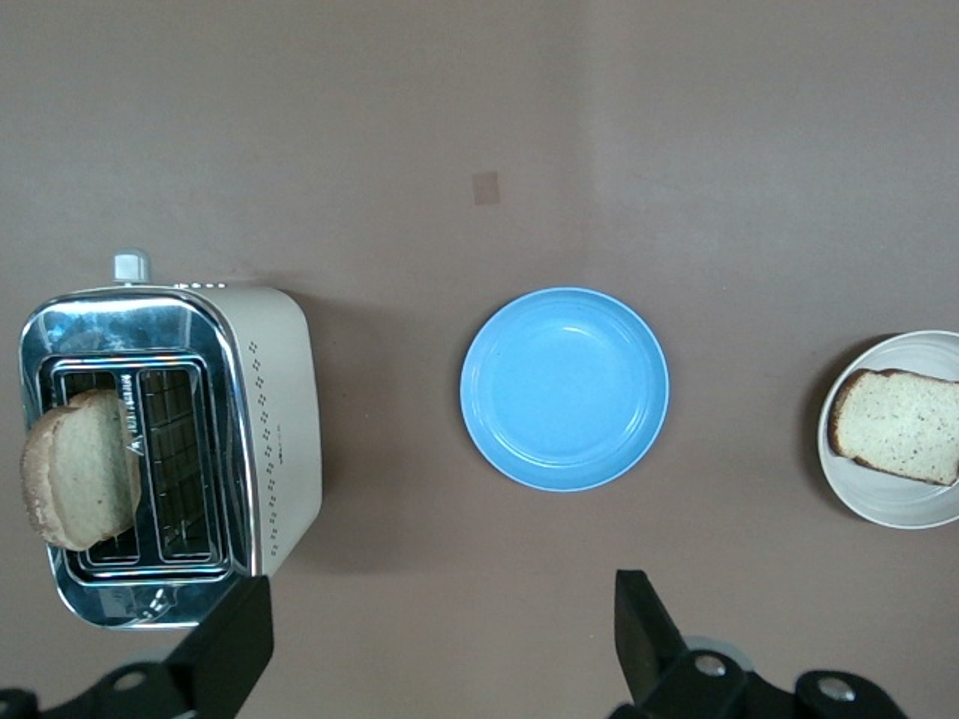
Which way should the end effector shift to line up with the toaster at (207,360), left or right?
I'd say left.
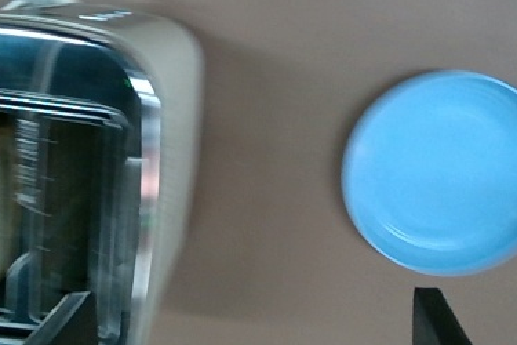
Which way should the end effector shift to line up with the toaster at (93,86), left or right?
I'd say left.
